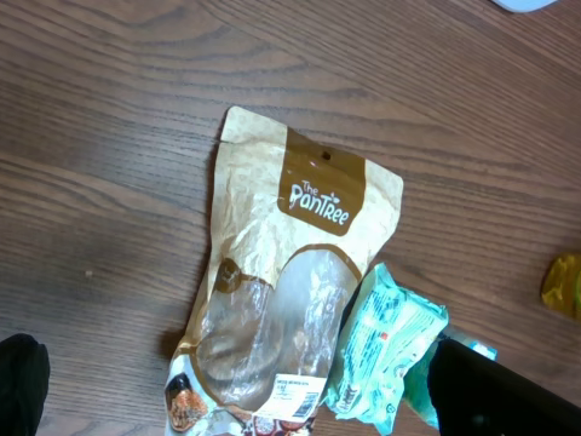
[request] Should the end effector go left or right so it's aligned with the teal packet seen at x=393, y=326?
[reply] Right.
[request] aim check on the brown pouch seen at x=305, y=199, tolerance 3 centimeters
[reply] No.
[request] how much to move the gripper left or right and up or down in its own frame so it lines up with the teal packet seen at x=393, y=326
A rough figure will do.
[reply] Right: 12 centimeters; down: 13 centimeters.
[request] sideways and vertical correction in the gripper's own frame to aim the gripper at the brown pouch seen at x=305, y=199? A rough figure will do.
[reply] Right: 5 centimeters; down: 3 centimeters.
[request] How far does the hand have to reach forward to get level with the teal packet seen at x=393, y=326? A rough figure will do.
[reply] 16 centimeters.
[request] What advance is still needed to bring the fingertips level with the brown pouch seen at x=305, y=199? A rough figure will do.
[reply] 17 centimeters.
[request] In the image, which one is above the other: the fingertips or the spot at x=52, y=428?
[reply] The fingertips.
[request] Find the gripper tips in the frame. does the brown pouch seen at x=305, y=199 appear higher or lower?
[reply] Higher.
